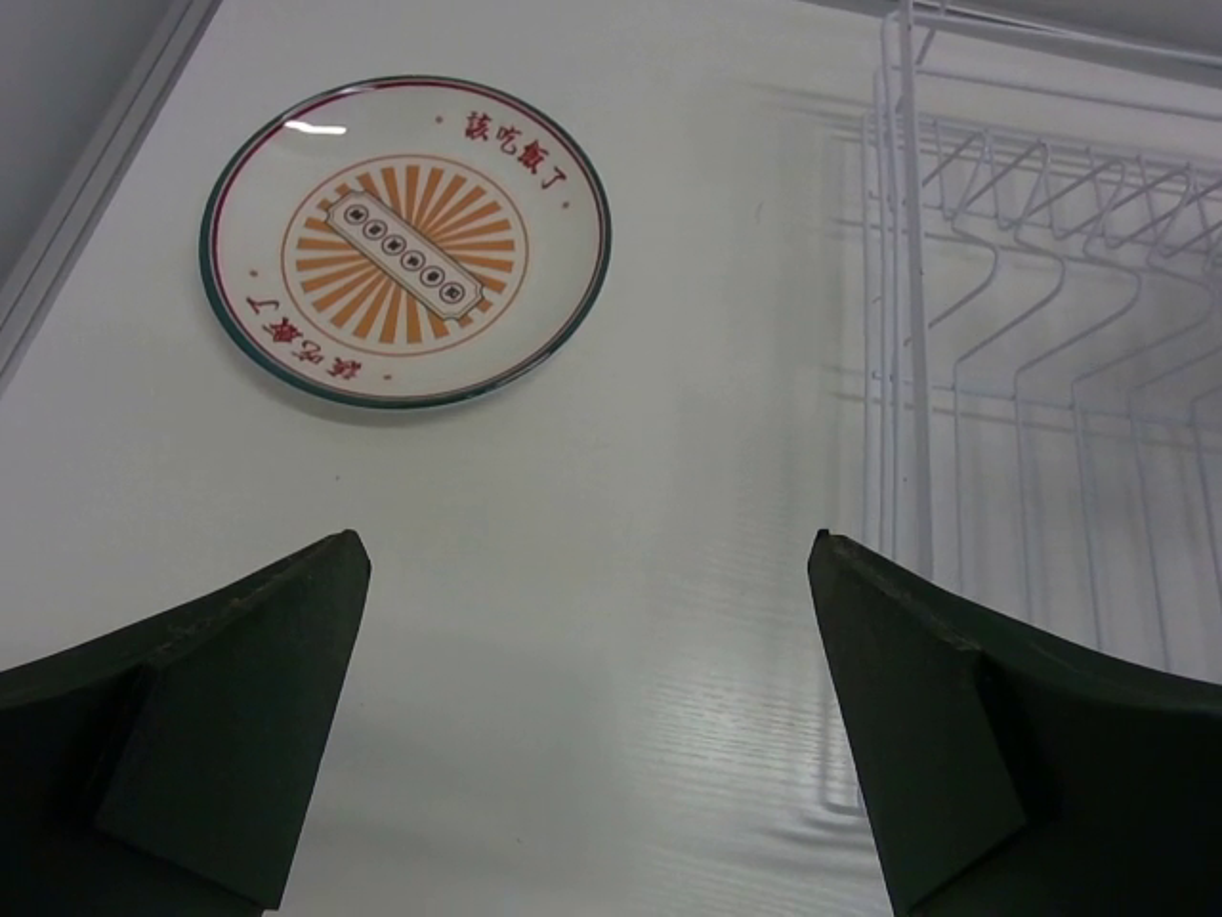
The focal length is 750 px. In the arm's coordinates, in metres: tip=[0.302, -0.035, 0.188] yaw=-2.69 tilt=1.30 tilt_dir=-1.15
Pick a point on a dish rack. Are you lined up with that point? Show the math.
Dish rack: pixel (1041, 249)
Going straight down, the gripper lands at: (556, 684)
Offset right in the picture: about 0.273 m
Offset up in the picture: about 0.241 m
Picture right, in the arm's axes = (cos(yaw), sin(yaw)) = (cos(-2.69), sin(-2.69)) = (-0.900, -0.436)
Picture up, in the arm's axes = (-sin(yaw), cos(yaw)) = (0.436, -0.900)
Move = offset right * picture right + offset up * picture up = 0.273 * (-0.900, -0.436) + 0.241 * (0.436, -0.900) = (-0.141, -0.336) m
Target = tip + move = (0.302, -0.035) + (-0.141, -0.336) = (0.161, -0.371) m
Distance to move = sqrt((-0.141)^2 + (-0.336)^2) = 0.364 m
Lined up (within 0.02 m)? 0.364 >= 0.02, so no
